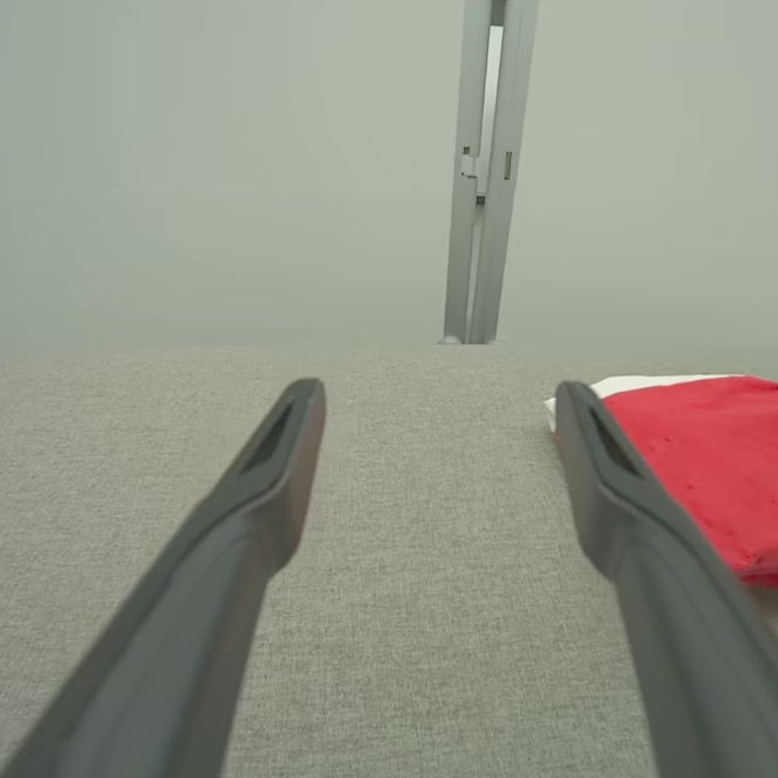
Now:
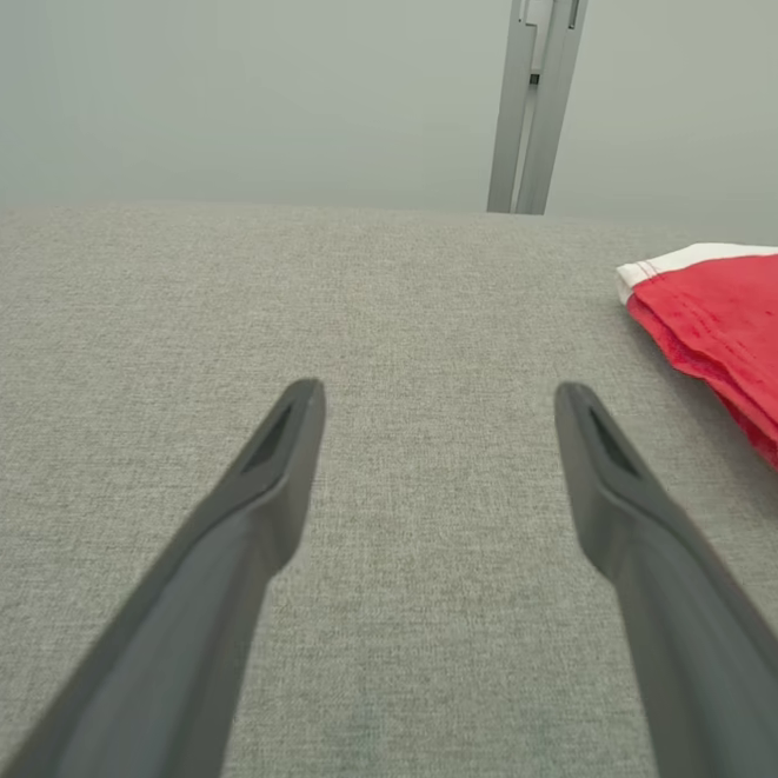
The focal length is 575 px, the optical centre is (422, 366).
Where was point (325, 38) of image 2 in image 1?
[291, 193]
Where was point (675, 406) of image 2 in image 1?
hidden
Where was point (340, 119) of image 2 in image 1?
[306, 260]
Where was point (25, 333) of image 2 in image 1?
[22, 485]
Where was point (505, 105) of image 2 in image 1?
[453, 250]
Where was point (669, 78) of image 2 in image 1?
[594, 215]
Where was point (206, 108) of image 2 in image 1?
[184, 254]
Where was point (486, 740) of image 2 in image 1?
out of view
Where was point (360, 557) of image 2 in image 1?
[324, 681]
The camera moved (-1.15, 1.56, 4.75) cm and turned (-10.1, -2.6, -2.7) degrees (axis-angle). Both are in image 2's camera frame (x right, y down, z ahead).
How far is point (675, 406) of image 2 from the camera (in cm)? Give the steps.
Same point in image 1: hidden, so can't triangulate
Depth by eye ≈ 25.8 cm
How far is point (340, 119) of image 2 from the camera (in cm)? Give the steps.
Same point in image 1: (306, 260)
Lens distortion: small
Corrected for the turn = (306, 260) rotated by (10.1, 2.6, 2.7) degrees = (336, 147)
Shift in y = 147 - 119 = 28 px
Pixels from centre = 147 - 366 = -219 px
Depth = (focal length × move down - pixels from centre × move ahead) / shift = (575 × 1.56 - (-219) × 4.75) / 28 = (897 - (-1040.25)) / 28 = 1937.25 / 28 = 69.2 cm
